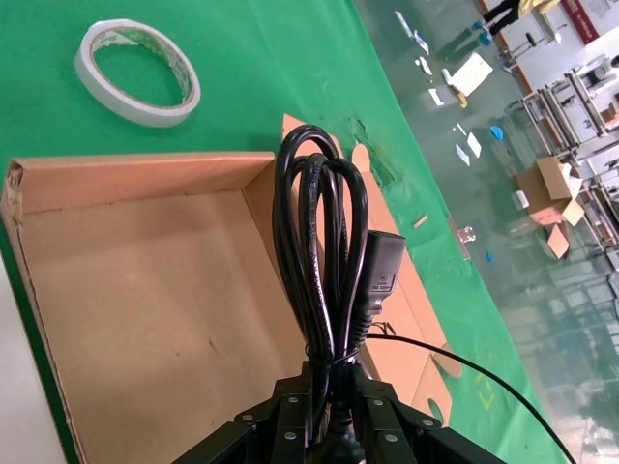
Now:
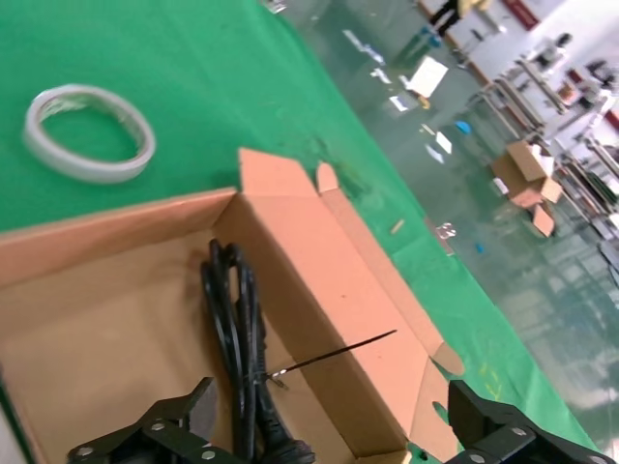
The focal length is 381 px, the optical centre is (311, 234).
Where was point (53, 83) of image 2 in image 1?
[110, 15]
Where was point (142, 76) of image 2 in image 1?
[197, 23]
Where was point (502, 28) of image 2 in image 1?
[558, 37]
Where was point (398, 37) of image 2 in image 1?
[449, 28]
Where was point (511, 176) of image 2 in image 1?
[535, 191]
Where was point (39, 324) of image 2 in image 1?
[69, 254]
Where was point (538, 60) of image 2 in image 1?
[588, 76]
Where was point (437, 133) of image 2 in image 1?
[469, 134]
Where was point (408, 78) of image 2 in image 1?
[451, 73]
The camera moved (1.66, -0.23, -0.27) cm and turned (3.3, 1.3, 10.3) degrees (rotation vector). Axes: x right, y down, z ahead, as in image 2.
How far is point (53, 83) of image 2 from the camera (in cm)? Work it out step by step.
Match in image 1: (110, 15)
Lens distortion: small
Without the rotation = (110, 15) rotated by (-3.3, -1.3, -10.3) degrees = (71, 80)
Disparity in x = 71 - 53 = 18 px
Pixels from centre = 71 - 311 = -240 px
Depth = (focal length * move right - pixels from centre * move ahead) / disparity = (381 * 1.66 - (-240) * (-0.27)) / 18 = (632.46 - 64.8) / 18 = 567.66 / 18 = 31.5 cm
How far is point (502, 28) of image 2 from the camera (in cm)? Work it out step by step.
Match in image 1: (558, 37)
Lens distortion: small
Without the rotation = (558, 37) rotated by (-3.3, -1.3, -10.3) degrees = (503, 28)
Disparity in x = 503 - 502 = 1 px, too small to triangulate
Depth ~ 600.5 cm
